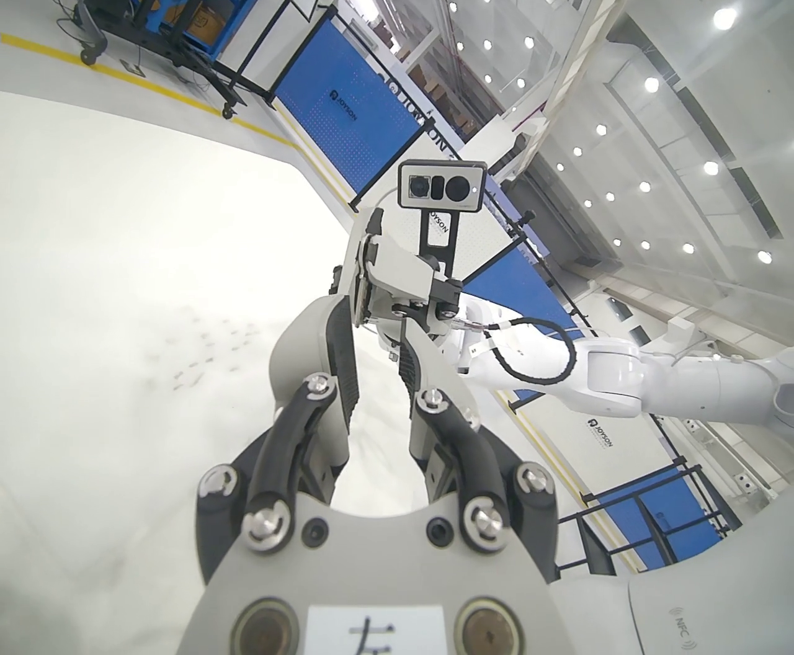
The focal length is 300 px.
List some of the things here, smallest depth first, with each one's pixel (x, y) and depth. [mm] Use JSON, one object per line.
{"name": "cardboard box", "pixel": [206, 25], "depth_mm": 2172}
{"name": "blue partition panel", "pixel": [672, 504], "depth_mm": 2672}
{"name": "blue partition panel", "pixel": [345, 106], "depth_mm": 2887}
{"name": "white partition panel", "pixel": [481, 237], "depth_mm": 2920}
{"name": "blue partition panel", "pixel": [510, 282], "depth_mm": 2972}
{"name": "white partition panel", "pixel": [605, 453], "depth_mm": 3241}

